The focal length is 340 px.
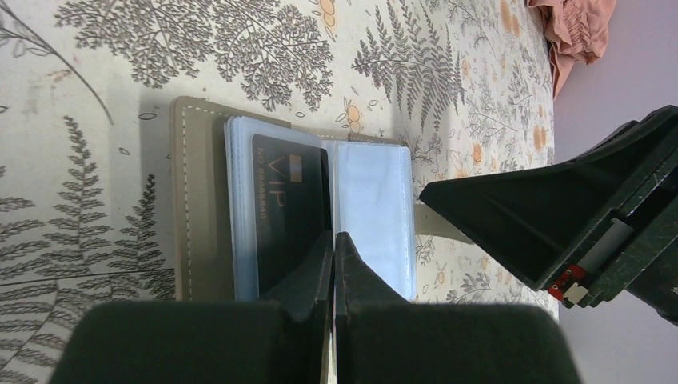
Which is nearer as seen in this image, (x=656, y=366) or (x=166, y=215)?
(x=166, y=215)

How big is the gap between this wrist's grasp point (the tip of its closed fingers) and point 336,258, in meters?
0.037

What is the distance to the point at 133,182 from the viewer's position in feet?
0.374

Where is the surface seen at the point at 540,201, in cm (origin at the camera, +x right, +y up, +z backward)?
(10.5, -0.3, -18.0)

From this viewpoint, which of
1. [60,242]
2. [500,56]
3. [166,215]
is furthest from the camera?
[500,56]

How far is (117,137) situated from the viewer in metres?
0.111

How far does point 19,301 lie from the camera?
93 millimetres

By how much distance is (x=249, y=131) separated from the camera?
12.5cm

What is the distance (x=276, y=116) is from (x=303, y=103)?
19mm

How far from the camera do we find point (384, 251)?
186mm

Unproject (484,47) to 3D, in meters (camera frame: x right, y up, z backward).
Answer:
(0.152, 0.156, -0.360)

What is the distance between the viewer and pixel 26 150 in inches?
3.74

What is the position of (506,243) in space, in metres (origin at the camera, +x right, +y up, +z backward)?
(0.091, -0.026, -0.188)

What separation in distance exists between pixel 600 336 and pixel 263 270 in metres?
0.677

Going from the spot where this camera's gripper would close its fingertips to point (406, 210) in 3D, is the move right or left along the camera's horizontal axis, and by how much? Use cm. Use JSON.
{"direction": "right", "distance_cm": 3.9}

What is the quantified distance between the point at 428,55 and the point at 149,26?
0.680ft

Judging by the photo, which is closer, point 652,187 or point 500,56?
point 652,187

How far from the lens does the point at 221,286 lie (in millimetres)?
121

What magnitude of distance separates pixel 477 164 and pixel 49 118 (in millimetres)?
318

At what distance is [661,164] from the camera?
0.146 metres

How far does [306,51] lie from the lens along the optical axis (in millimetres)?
173

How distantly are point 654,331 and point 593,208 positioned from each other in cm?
54.3

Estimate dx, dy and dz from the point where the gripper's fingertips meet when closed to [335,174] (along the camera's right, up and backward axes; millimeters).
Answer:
(-1, 29, -19)

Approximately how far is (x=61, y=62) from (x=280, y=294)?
95mm

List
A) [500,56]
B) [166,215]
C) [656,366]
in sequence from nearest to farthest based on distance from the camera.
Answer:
[166,215] < [500,56] < [656,366]

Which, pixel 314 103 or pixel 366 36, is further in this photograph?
pixel 366 36

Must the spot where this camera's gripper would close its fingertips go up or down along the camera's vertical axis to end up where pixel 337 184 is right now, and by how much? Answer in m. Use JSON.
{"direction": "up", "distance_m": 0.024}
